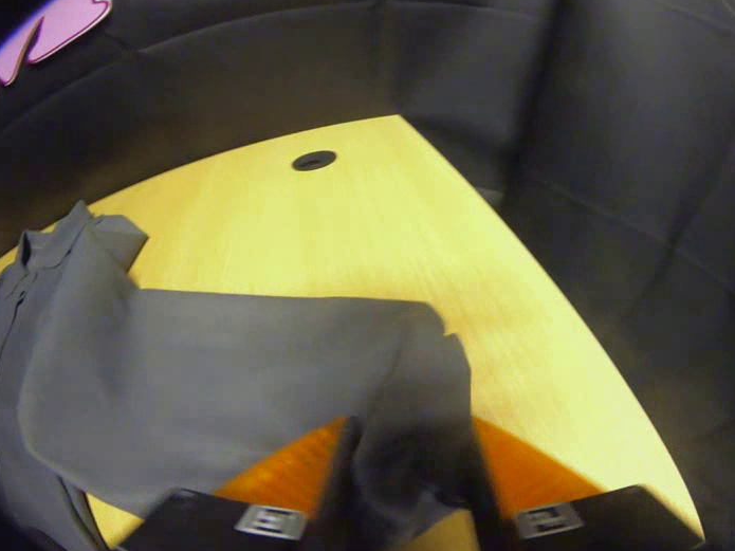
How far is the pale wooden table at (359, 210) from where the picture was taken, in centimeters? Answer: 26.3 centimeters
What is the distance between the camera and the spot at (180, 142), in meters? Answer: 0.405 meters
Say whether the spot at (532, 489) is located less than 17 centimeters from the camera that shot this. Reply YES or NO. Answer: YES
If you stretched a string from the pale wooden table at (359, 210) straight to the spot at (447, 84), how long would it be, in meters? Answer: 0.299 meters
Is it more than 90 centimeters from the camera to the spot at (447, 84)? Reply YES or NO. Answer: NO
